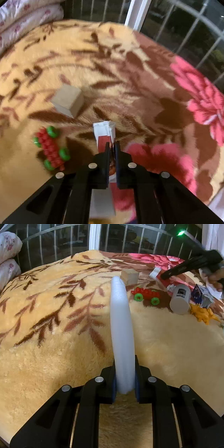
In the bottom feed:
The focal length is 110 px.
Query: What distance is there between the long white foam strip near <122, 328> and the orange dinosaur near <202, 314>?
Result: 0.247 m.
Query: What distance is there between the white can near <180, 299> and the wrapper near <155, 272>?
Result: 0.116 m.
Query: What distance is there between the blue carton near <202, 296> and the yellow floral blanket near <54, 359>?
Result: 0.369 m.
